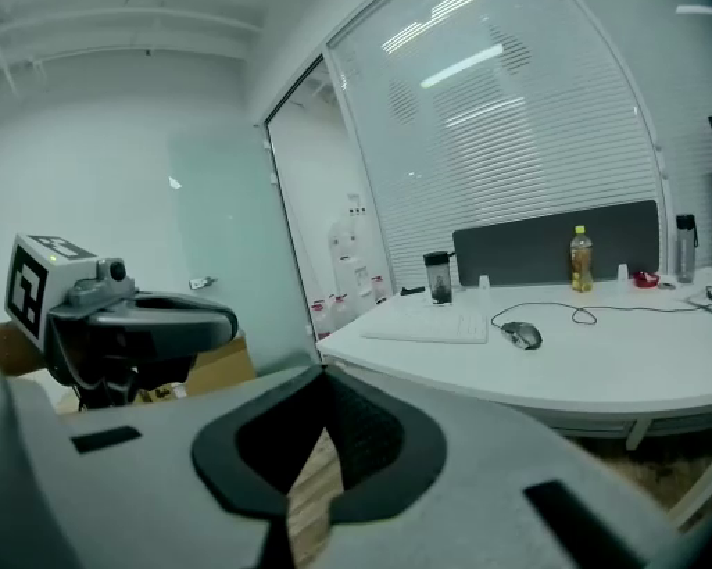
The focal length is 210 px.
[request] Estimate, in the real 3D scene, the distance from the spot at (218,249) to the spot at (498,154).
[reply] 1841 mm
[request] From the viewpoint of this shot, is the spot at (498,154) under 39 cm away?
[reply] no
